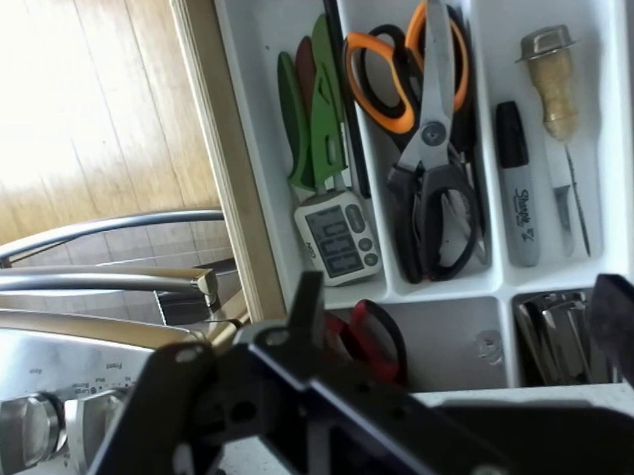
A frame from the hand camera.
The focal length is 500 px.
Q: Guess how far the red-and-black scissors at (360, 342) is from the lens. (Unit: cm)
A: 44.3 centimetres
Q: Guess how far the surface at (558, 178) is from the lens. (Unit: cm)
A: 39.8 centimetres
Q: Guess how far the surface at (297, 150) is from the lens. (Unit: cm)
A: 46.1 centimetres
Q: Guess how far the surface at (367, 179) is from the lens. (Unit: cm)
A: 43.1 centimetres
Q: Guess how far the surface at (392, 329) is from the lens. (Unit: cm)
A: 42.6 centimetres
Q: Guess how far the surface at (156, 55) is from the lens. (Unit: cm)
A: 131.4 centimetres
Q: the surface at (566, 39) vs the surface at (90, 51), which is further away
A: the surface at (90, 51)
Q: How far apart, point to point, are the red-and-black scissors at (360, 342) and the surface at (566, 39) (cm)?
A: 29.7 centimetres
